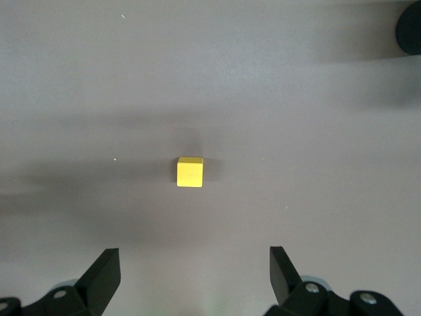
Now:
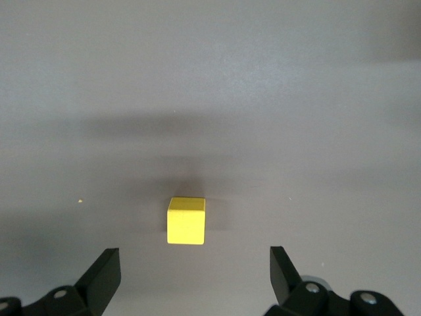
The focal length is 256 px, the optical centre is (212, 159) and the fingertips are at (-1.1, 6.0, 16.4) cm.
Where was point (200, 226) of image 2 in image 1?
[199, 173]
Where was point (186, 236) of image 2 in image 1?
[189, 180]
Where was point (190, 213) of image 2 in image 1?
[192, 165]
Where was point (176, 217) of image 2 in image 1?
[183, 167]
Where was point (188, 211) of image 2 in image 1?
[191, 163]
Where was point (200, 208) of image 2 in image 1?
[199, 162]
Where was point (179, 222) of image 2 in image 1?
[185, 171]
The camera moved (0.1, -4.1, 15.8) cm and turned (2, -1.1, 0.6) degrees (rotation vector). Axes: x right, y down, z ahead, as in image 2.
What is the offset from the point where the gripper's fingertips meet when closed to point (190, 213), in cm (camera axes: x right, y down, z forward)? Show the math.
In image 1: (192, 165)
Lens distortion: small
Without the rotation = (192, 165) rotated by (-2, 1.1, -0.6) degrees = (197, 174)
Disparity in y = 174 - 213 = -39 px
Pixels from centre = 174 - 159 = 15 px
Depth = (focal length * move down - pixels from centre * move ahead) / disparity = (256 * (-4.1) - 15 * 15.8) / (-39) = (-1049.6 - 237) / (-39) = -1286.6 / (-39) = 33.0 cm
Right of the camera = (x - centre x) * depth / focal length = (190 - 212) * 33.0 / 256 = -2.8 cm
Down from the camera = (y - centre y) * depth / focal length = (213 - 159) * 33.0 / 256 = 7.0 cm
Offset = (right, down, depth) - fingertips = (-2.8, 7.0, 33.0) - (-1.1, 6.0, 16.4) = (-1.7, 1.0, 16.6) cm
If I closed now, would that point be between the fingertips? no
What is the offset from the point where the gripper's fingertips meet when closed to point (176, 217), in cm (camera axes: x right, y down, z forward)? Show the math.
In image 1: (183, 167)
Lens distortion: small
Without the rotation = (183, 167) rotated by (-2, 1.1, -0.6) degrees = (188, 176)
Disparity in y = 176 - 217 = -41 px
Pixels from centre = 176 - 159 = 17 px
Depth = (focal length * move down - pixels from centre * move ahead) / disparity = (256 * (-4.1) - 17 * 15.8) / (-41) = (-1049.6 - 268.6) / (-41) = -1318.2 / (-41) = 32.2 cm
Right of the camera = (x - centre x) * depth / focal length = (176 - 212) * 32.2 / 256 = -4.5 cm
Down from the camera = (y - centre y) * depth / focal length = (217 - 159) * 32.2 / 256 = 7.3 cm
Offset = (right, down, depth) - fingertips = (-4.5, 7.3, 32.2) - (-1.1, 6.0, 16.4) = (-3.4, 1.3, 15.8) cm
If I closed now, would that point be between the fingertips? no
